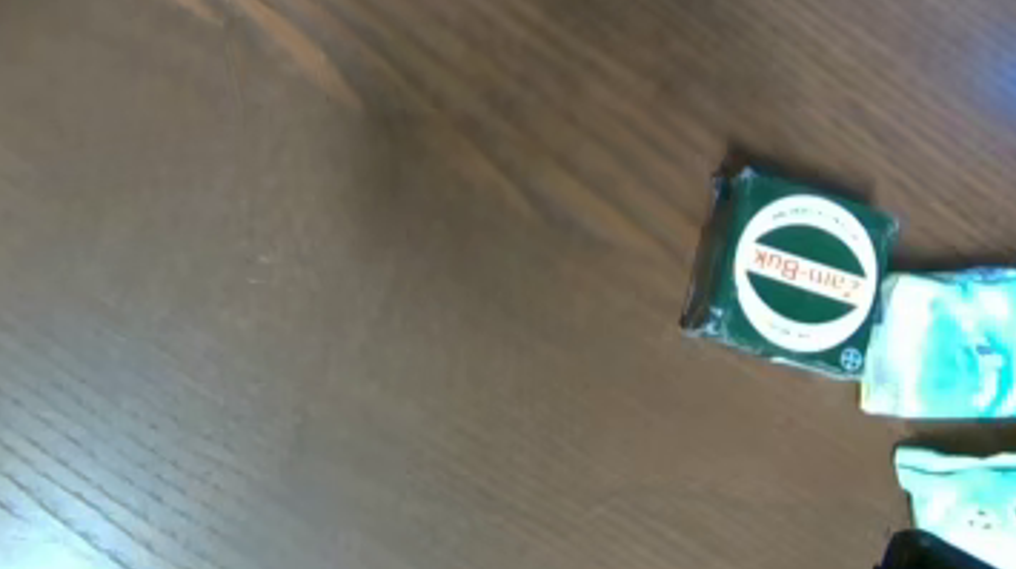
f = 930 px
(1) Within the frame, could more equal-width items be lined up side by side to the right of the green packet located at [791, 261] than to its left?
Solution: No.
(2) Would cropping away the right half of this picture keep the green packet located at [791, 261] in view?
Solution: No.
